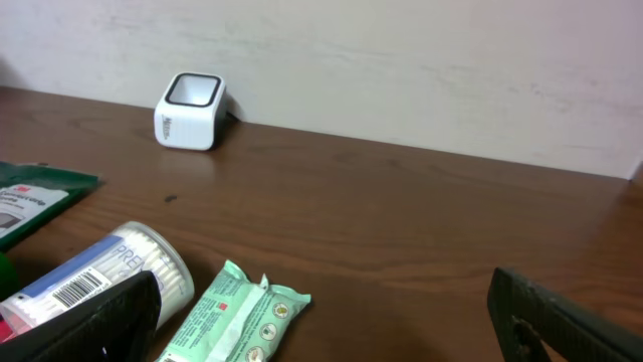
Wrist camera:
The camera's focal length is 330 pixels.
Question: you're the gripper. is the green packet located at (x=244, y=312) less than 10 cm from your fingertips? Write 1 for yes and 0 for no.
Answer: 0

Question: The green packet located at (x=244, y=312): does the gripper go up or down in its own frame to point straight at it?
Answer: down

